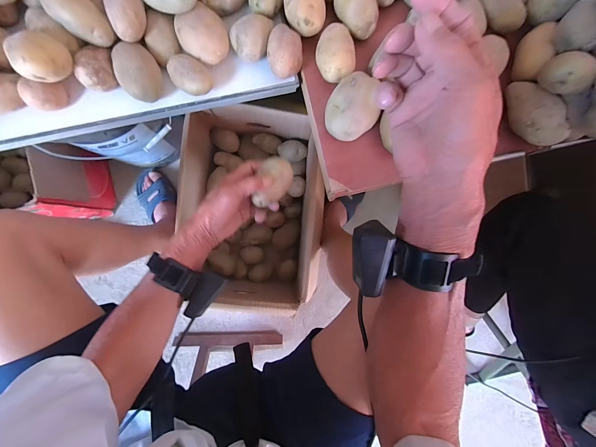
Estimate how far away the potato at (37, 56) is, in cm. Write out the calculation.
Edge pixels: (3, 47), (73, 65)
True span: about 9.3 cm
Span in pixels = sqrt((73 - 3)^2 + (65 - 47)^2) = 72 px
Focal length: about 280 px
Distance = focal length * true span / span in pixels = 280 * 9.3 / 72 = 36.2 cm
